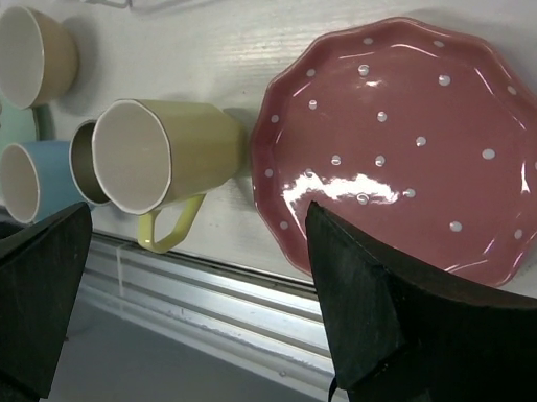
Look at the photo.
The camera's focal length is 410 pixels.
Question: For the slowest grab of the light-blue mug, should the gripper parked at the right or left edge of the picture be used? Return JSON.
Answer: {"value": "right"}

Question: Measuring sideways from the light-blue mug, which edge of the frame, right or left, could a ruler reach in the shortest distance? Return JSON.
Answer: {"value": "left"}

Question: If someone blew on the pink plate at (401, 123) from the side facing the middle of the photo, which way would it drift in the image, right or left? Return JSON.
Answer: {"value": "right"}

